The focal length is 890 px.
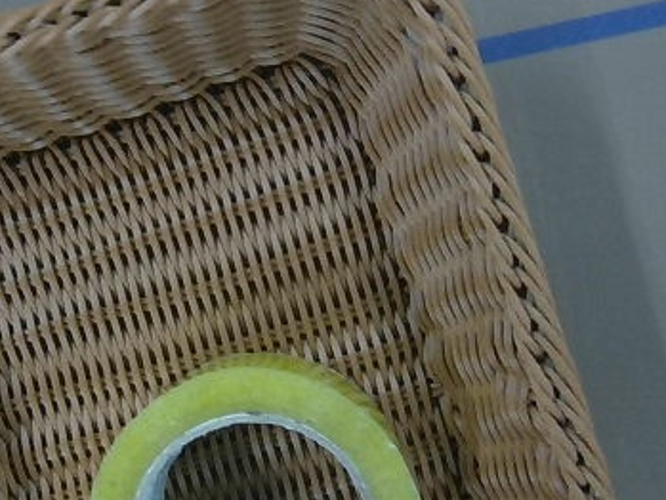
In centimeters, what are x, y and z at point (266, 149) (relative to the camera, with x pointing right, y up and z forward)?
(-2.6, 3.8, 33.7)

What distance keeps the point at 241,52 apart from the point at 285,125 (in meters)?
0.033

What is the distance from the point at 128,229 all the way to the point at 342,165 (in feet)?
0.283

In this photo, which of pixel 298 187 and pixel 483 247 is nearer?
pixel 483 247

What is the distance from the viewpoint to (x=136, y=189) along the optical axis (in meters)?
0.338

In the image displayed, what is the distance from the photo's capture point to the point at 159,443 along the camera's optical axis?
0.289 metres

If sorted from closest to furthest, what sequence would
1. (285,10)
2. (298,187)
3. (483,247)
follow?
(483,247) → (285,10) → (298,187)

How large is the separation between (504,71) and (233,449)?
179 millimetres

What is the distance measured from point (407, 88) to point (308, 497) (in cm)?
15.7

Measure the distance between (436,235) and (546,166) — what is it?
2.48 inches

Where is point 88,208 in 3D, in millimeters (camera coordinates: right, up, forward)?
(-95, 16, 338)

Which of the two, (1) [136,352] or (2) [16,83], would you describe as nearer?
(2) [16,83]

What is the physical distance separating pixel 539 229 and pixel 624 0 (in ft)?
0.310

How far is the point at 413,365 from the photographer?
33.9cm

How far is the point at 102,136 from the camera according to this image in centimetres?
33.9

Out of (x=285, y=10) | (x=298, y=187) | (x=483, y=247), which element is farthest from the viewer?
(x=298, y=187)

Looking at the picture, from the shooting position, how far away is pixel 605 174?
1.140 ft

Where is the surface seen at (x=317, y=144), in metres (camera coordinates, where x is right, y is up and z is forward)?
(-0.006, 0.040, 0.337)

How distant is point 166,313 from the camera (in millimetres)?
339

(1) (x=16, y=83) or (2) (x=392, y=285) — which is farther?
(2) (x=392, y=285)

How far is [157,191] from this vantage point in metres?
0.337

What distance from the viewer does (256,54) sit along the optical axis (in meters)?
0.331

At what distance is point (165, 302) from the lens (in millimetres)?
338
